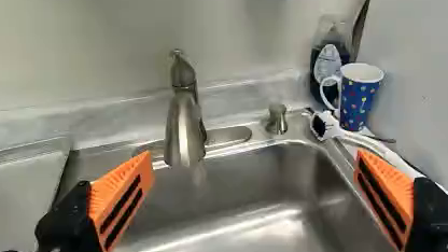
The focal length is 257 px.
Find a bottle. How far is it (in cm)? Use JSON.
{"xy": [329, 60], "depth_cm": 59.4}
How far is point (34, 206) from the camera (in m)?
0.44
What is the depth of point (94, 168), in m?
0.52
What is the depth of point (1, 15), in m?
0.43
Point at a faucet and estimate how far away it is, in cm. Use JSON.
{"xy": [185, 119], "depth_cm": 33.0}
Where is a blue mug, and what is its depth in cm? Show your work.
Pixel: (358, 98)
Edges: (320, 82), (372, 103)
Apparent size = √((372 - 320)² + (103 - 82)²) = 56 px
True size ≈ 12.2 cm
Distance = focal length · true size / apparent size = 257 · 12.2 / 56 = 56.0 cm
